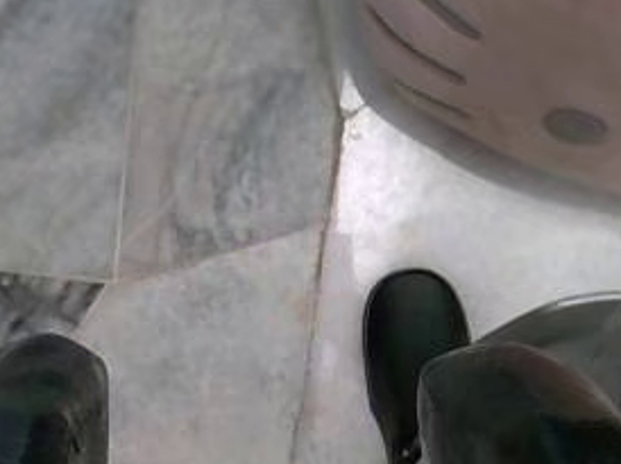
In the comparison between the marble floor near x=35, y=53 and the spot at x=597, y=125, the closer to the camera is the spot at x=597, y=125.
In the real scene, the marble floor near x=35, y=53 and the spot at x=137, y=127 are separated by 90 millimeters, point to point.
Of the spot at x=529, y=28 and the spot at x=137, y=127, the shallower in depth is the spot at x=529, y=28.
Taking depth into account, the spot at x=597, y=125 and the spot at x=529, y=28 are 78 millimeters apart.
